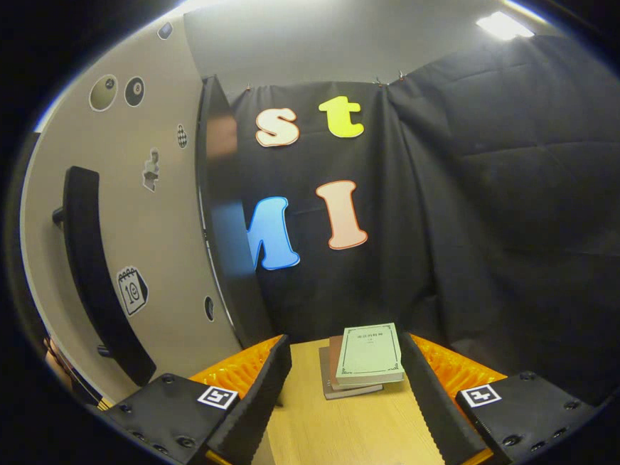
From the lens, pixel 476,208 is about 60.5 centimeters away.
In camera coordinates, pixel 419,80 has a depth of 71.7 centimeters.
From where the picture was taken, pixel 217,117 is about 42.4 centimeters away.
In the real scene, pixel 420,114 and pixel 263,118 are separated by 67.3 centimeters, point to point.
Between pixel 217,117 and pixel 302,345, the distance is 82.7 centimeters.
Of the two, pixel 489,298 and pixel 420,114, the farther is pixel 420,114.
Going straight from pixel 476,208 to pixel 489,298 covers 36.5 centimeters.
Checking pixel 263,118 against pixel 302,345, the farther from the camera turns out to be pixel 263,118.
